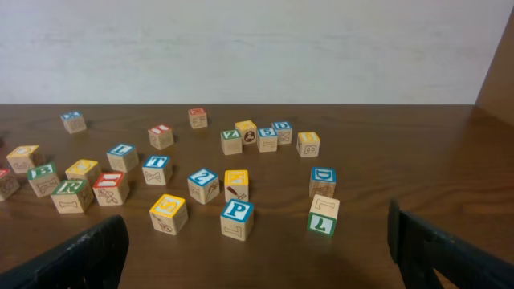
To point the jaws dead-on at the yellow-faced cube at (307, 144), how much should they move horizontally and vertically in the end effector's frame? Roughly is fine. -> 9 cm right, then 11 cm down
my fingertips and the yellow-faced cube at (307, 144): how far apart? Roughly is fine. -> 35 cm
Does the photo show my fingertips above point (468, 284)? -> yes
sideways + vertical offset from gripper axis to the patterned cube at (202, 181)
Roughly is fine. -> 7 cm left, then 11 cm down
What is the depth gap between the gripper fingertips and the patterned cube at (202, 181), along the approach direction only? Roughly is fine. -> 21 cm
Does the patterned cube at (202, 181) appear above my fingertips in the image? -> yes
